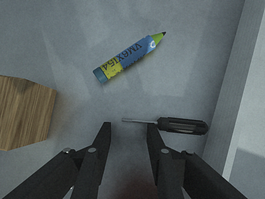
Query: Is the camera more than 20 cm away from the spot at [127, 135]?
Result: No
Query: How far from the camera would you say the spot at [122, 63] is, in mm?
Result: Around 141 mm
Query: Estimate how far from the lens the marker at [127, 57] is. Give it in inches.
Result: Around 5.5 in
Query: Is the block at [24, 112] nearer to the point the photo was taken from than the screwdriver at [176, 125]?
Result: Yes
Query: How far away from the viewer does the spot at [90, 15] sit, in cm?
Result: Around 16.0 cm
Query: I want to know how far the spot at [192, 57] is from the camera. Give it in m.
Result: Around 0.158 m
